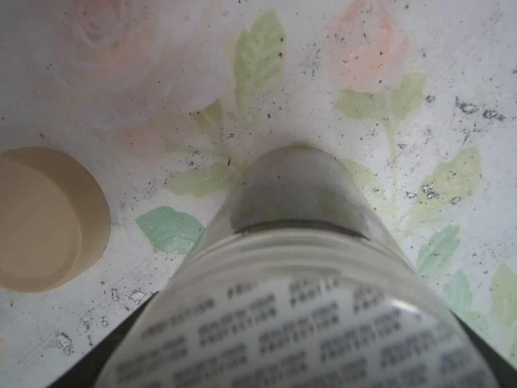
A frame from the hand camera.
gap fingertips the tan lid near (x=28, y=206) - 0.169 meters.
